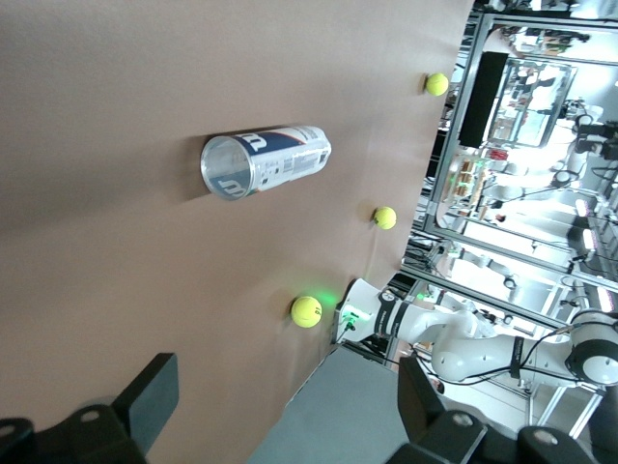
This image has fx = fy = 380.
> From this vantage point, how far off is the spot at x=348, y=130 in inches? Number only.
30.9
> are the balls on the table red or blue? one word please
yellow
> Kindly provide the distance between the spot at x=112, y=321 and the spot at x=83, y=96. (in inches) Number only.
9.2
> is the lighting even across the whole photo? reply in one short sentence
no, the background on the right is much brighter than the tabletop.
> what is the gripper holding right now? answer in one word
nothing
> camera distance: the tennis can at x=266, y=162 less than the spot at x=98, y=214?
no
